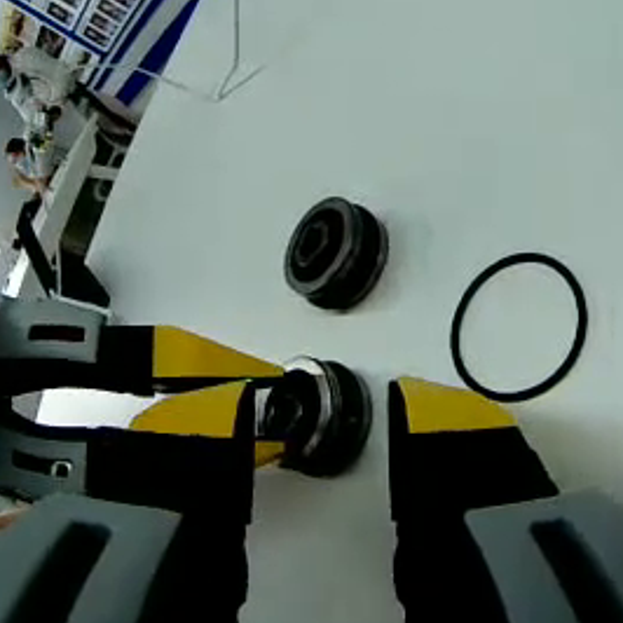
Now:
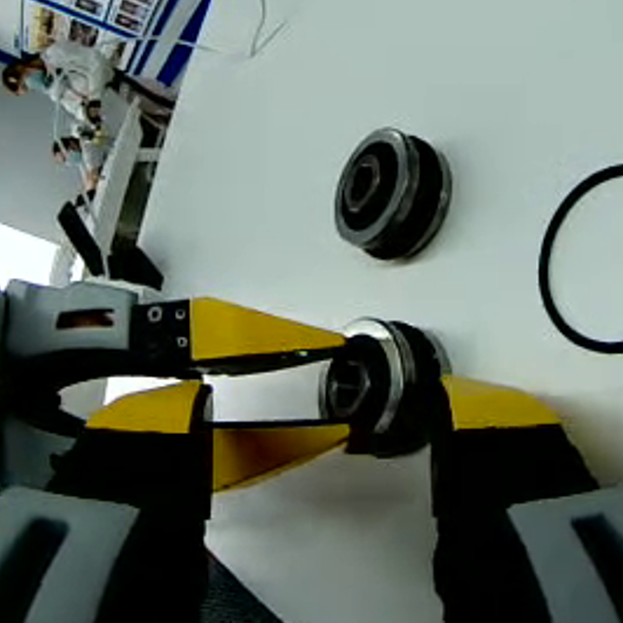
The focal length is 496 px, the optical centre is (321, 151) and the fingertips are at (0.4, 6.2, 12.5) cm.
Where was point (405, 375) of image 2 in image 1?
[333, 407]
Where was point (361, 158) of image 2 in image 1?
[313, 220]
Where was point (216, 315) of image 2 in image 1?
[176, 341]
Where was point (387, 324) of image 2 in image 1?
[321, 363]
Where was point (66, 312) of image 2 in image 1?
[39, 325]
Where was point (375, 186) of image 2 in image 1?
[323, 246]
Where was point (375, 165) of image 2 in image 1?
[325, 228]
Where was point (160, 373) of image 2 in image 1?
[118, 387]
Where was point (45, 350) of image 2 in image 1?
[16, 356]
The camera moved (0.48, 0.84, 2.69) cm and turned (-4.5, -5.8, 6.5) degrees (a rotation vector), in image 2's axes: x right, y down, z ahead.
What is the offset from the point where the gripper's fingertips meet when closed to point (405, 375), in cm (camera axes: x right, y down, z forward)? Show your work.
In image 1: (333, 407)
Lens distortion: too large to triangulate
Estimated depth ≈ 12.1 cm
Right of the camera ≈ 2.2 cm
Down from the camera ≈ 5.9 cm
Offset = (right, down, depth) − fingertips = (2.2, 5.9, 12.1) − (0.4, 6.2, 12.5) = (1.8, -0.3, -0.4) cm
Is that point where the fingertips would close? yes
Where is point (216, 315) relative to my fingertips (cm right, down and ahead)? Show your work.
In image 1: (176, 341)
Lens distortion: too large to triangulate
Estimated depth ≈ 14.3 cm
Right of the camera ≈ -3.2 cm
Down from the camera ≈ 5.0 cm
Offset = (right, down, depth) − fingertips = (-3.2, 5.0, 14.3) − (0.4, 6.2, 12.5) = (-3.6, -1.2, 1.8) cm
Is that point where the fingertips would close? no
